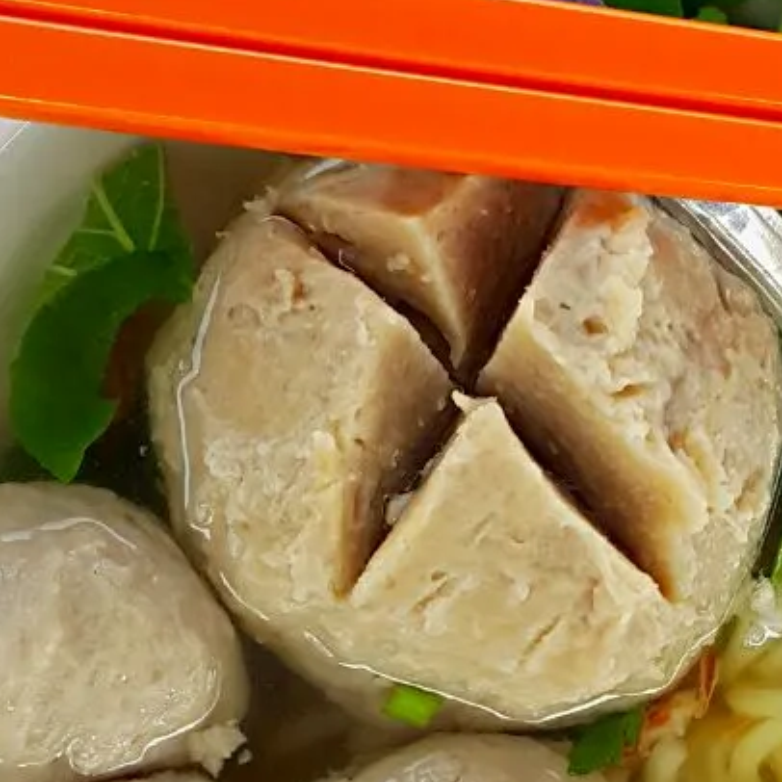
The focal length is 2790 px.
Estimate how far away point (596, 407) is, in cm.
22.1
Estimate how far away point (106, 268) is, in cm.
23.8
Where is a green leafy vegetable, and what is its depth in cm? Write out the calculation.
Location: (95, 309)
Endpoints: (35, 461), (156, 149)
Apparent span = √((156 − 35)² + (461 − 149)²) = 335 px
Physical span ≈ 2.9 cm
Depth = focal length × physical span ÷ apparent span = 2790 × 2.9 ÷ 335 = 24.2 cm
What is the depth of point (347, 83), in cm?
20.1
